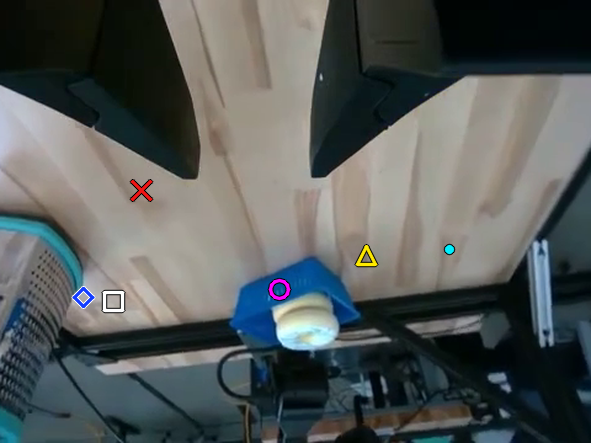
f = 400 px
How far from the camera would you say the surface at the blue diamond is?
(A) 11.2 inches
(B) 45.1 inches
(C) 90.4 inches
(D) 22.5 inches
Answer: (D) 22.5 inches
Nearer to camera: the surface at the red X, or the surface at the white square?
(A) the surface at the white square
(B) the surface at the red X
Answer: (B) the surface at the red X
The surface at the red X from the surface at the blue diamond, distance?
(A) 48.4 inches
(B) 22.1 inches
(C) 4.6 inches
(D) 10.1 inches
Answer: (D) 10.1 inches
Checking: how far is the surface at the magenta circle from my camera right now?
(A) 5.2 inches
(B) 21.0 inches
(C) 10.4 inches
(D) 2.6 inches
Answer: (B) 21.0 inches
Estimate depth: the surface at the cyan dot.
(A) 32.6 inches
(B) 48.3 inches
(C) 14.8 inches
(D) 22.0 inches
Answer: (D) 22.0 inches
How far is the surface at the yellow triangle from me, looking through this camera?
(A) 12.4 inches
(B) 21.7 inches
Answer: (B) 21.7 inches
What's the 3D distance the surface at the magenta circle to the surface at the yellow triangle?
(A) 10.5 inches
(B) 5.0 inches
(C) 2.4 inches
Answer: (B) 5.0 inches
